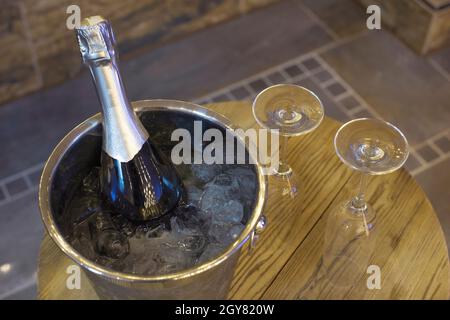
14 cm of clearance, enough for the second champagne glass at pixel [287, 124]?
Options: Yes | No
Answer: Yes
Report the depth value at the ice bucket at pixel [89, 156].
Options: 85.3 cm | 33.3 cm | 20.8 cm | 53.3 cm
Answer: 85.3 cm
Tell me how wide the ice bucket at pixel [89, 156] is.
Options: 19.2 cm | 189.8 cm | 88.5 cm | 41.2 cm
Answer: 19.2 cm
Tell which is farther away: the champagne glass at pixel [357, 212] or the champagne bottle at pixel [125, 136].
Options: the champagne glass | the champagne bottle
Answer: the champagne glass
